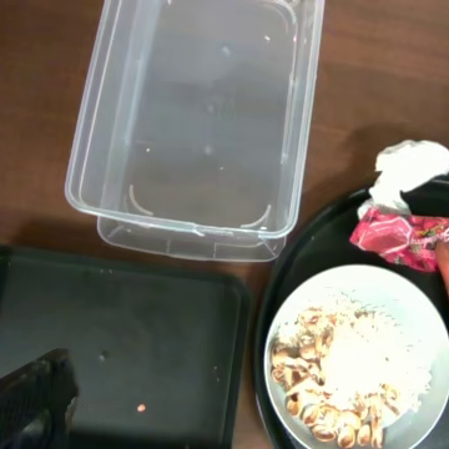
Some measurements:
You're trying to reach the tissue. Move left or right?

right

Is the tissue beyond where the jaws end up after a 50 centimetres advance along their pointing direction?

no

